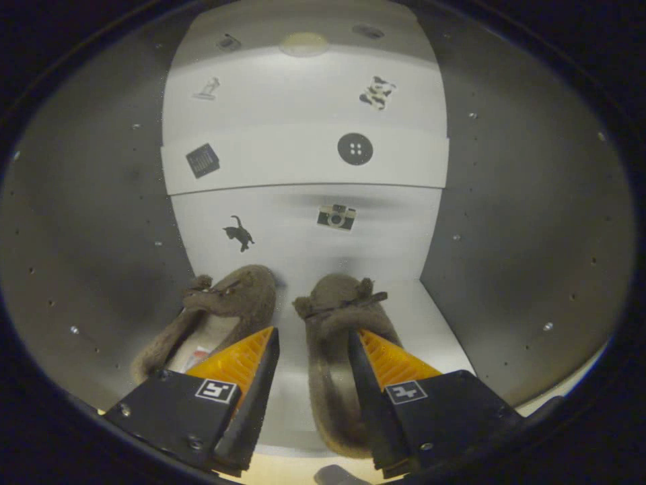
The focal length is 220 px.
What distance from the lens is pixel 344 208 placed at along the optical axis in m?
0.235

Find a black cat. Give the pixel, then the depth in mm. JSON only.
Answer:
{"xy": [238, 234], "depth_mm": 241}

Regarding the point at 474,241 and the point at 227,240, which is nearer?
the point at 474,241

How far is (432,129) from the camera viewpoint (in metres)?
0.195

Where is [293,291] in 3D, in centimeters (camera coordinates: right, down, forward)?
(-3.9, 7.5, 28.1)

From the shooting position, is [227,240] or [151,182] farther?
[227,240]

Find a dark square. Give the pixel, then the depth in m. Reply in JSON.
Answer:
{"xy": [202, 161], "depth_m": 0.195}

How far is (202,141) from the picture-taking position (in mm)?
185

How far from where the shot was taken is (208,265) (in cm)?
26.1

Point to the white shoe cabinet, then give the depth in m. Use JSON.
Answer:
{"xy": [297, 162], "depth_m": 0.207}

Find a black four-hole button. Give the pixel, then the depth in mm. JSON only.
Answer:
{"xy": [356, 149], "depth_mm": 205}

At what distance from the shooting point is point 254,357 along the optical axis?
10.1 cm

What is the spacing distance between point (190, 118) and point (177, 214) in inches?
5.42

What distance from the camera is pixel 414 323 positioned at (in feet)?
0.734

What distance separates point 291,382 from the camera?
15.2 centimetres

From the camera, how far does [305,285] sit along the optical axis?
0.280 meters

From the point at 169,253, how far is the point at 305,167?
0.199 meters

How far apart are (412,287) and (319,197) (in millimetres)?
192

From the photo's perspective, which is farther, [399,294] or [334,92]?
[399,294]

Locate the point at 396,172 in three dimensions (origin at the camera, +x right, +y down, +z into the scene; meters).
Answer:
(0.082, -0.089, 0.218)

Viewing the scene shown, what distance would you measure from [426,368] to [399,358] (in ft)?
0.062
